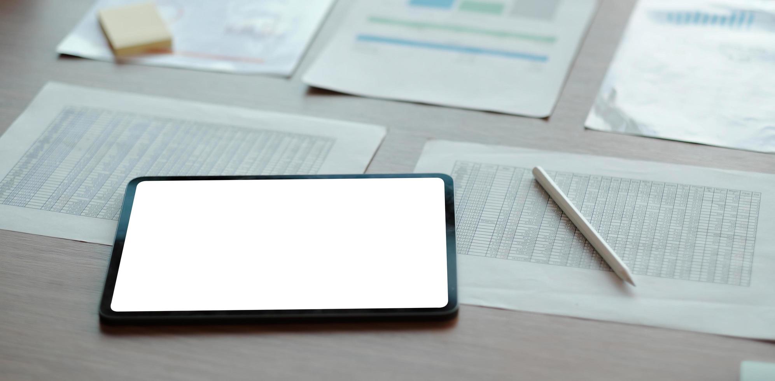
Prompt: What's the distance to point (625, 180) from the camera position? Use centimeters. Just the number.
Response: 81.5

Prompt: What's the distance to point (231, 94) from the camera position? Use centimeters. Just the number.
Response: 95.6

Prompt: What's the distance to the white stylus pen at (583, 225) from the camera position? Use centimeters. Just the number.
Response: 77.0

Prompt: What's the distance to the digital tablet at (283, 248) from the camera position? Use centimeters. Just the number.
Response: 75.6

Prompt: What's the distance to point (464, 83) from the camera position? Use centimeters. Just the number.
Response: 95.1

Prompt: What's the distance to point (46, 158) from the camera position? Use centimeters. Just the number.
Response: 88.2

